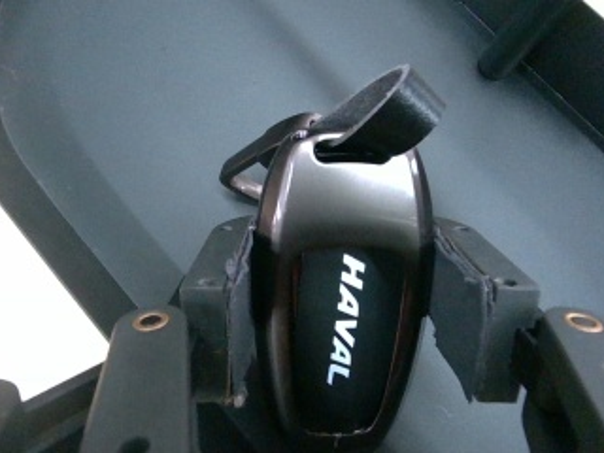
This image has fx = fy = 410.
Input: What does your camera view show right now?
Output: A dark, shiny car key fob marked HAVAL, with a black strap loop at its top, is between my two gripper fingers above a dark grey, tray-like surface.
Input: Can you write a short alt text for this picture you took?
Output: A HAVAL key fob between the dark fingers of a robot gripper.
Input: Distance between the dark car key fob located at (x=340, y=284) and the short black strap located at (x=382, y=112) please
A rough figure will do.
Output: ~3cm
